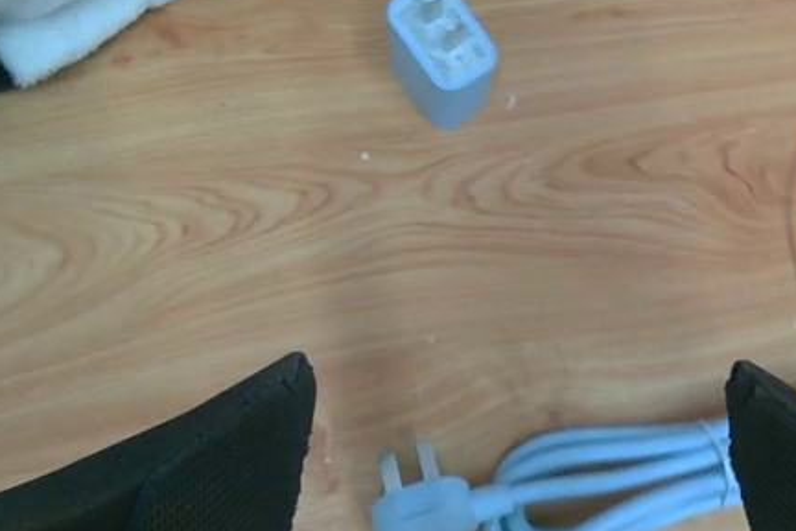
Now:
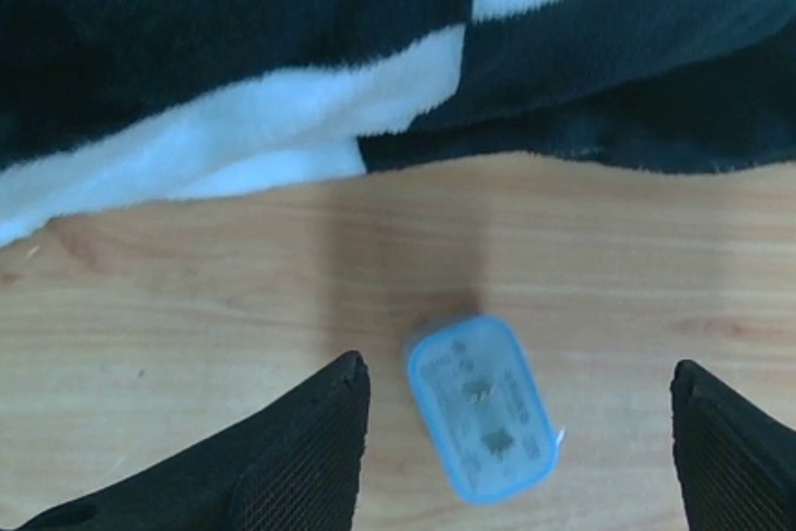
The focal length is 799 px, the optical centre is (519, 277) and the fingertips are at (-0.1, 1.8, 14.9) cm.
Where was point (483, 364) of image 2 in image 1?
[434, 5]
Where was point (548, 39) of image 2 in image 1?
out of view
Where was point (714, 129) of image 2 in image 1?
out of view
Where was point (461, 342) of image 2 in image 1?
out of view
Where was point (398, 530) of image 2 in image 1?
[415, 178]
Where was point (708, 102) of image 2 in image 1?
out of view
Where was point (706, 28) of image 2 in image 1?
out of view
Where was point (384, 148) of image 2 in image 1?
out of view
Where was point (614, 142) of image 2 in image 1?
out of view
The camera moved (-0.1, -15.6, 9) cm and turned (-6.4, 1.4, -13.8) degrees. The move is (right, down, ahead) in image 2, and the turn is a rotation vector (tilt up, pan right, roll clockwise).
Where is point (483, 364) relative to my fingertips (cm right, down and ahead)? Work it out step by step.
In image 1: (434, 5)
Lens distortion: small
With the camera's turn undone = (434, 5) rotated by (6.4, -1.4, 13.8) degrees = (492, -115)
Disparity in y = -115 - 364 = -479 px
Pixels from centre = -115 - 277 = -392 px
Depth = (focal length * move down - pixels from centre * move ahead) / disparity = (799 * (-15.6) - (-392) * 9) / (-479) = (-12464.4 - (-3528)) / (-479) = -8936.4 / (-479) = 18.7 cm
Right of the camera = (x - centre x) * depth / focal length = (483 - 519) * 18.7 / 799 = -0.8 cm
Down from the camera = (y - centre y) * depth / focal length = (364 - 277) * 18.7 / 799 = 2.0 cm
From the fingertips = (right, down, depth) - fingertips = (-0.8, 2.0, 18.7) - (-0.1, 1.8, 14.9) = (-0.7, 0.2, 3.8) cm
Between the fingers? no
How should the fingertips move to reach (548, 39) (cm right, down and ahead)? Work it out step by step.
In image 1: out of view, so can't triangulate
Depth: about 15.0 cm
Right of the camera = (x - centre x) * depth / focal length = (548 - 519) * 15.0 / 799 = 0.5 cm
Down from the camera = (y - centre y) * depth / focal length = (39 - 277) * 15.0 / 799 = -4.5 cm
From the fingertips = (right, down, depth) - fingertips = (0.5, -4.5, 15.0) - (-0.1, 1.8, 14.9) = (0.6, -6.3, 0.1) cm
Between the fingers? no
